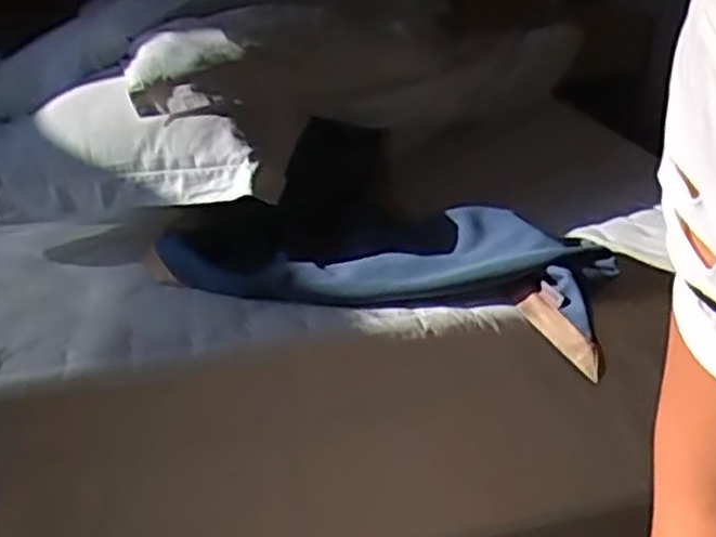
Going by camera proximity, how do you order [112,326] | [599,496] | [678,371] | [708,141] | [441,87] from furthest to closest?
[441,87] → [599,496] → [112,326] → [678,371] → [708,141]

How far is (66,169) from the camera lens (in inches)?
42.66

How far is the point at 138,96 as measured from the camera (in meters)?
1.075

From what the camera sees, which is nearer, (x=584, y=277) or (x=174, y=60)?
(x=584, y=277)

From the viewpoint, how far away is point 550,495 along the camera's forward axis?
102.0 centimetres

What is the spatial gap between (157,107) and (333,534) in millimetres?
599

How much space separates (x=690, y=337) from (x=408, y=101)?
1041 mm

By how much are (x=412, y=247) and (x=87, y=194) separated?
1.441 feet

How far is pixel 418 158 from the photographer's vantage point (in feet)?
4.527

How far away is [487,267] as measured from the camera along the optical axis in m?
0.961

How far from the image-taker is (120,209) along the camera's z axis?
1.099m

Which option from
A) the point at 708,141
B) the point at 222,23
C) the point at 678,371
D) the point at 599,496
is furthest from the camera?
the point at 222,23

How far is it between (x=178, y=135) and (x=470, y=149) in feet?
2.170

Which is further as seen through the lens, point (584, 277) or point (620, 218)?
point (620, 218)

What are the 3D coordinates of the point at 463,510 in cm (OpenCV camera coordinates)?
(13.4, 30.8, 99.9)

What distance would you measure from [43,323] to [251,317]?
23.1 centimetres

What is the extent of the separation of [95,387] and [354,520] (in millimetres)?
348

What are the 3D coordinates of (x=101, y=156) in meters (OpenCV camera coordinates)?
(-0.339, -0.149, 1.067)

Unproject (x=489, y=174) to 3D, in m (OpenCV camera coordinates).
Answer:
(0.274, -0.196, 1.636)

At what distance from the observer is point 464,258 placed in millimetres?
996

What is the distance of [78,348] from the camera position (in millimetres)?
879

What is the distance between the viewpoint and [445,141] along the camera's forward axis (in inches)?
56.76

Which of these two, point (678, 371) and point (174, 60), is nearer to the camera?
point (678, 371)
